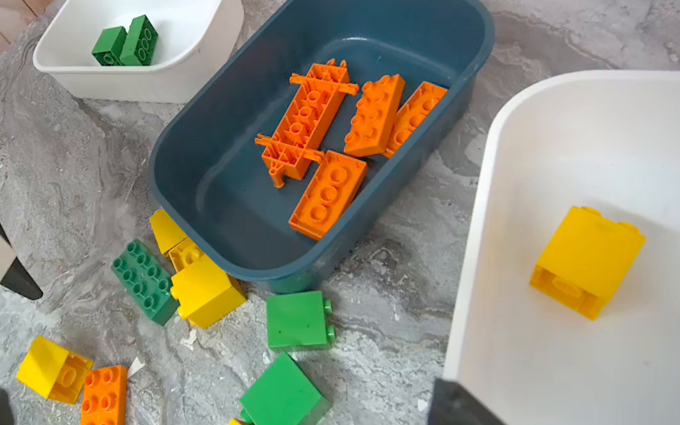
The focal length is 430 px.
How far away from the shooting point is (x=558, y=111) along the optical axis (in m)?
0.288

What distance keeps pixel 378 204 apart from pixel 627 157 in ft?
0.466

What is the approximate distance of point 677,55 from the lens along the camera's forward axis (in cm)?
35.0

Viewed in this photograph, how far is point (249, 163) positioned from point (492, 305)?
199 millimetres

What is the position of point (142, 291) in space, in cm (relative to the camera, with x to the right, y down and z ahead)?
(-15.0, 5.8, 30.9)

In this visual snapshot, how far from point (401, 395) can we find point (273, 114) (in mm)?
227

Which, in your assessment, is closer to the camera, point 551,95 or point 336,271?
point 551,95

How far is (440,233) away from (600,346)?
9.2 centimetres

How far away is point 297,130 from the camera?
0.352 metres

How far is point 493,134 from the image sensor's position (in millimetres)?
268

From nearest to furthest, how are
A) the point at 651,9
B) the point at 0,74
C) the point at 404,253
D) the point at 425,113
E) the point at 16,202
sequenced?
the point at 404,253
the point at 425,113
the point at 651,9
the point at 16,202
the point at 0,74

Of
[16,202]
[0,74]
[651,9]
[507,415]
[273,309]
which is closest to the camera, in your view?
[507,415]

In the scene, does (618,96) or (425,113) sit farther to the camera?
(425,113)

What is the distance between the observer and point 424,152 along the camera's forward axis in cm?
31.6

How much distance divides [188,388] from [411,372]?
0.480 ft

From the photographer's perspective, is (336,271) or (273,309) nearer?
(273,309)

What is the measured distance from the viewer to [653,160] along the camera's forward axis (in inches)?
12.06

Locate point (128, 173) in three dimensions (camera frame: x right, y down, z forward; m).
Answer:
(-0.211, -0.035, 0.392)

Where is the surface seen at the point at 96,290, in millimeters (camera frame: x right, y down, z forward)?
(-209, 66, 340)

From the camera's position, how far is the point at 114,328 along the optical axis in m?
0.323

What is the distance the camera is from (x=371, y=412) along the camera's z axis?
0.917 ft

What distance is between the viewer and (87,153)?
414mm

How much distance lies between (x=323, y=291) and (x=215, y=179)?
0.132 meters
